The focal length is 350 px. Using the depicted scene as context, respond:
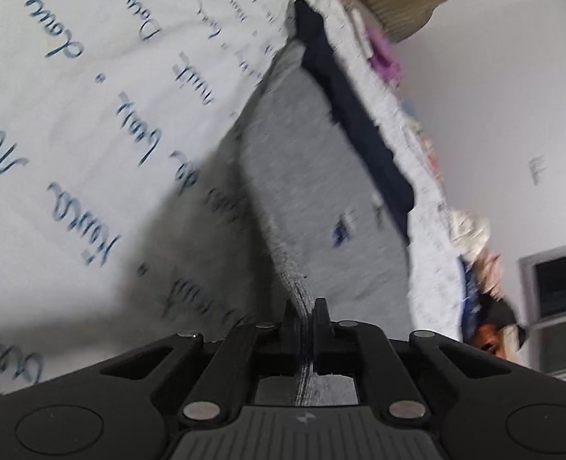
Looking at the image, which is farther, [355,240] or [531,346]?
[531,346]

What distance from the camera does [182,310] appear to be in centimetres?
17.3

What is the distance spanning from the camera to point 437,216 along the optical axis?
890mm

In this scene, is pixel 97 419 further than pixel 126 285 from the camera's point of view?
No

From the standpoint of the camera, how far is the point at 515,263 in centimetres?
205.7

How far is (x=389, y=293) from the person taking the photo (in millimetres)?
455

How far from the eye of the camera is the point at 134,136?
16.7 cm

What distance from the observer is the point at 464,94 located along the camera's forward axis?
1.99 metres

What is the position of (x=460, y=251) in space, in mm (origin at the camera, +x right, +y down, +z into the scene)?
(585, 73, 1061)

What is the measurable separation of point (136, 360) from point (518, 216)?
251.4cm

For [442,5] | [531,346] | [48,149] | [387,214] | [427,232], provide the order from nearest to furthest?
[48,149], [387,214], [427,232], [442,5], [531,346]

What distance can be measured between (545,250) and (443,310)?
184.2 centimetres

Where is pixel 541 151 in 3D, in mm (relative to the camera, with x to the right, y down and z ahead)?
(1711, -518, 1827)

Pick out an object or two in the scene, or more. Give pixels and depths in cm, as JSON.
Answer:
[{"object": "grey knit garment", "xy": [323, 193], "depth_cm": 34.4}]

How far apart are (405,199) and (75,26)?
0.57 meters

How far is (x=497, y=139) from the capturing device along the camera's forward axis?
1.96 m

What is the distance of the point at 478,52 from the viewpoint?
6.145 feet

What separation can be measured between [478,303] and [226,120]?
1.29 metres
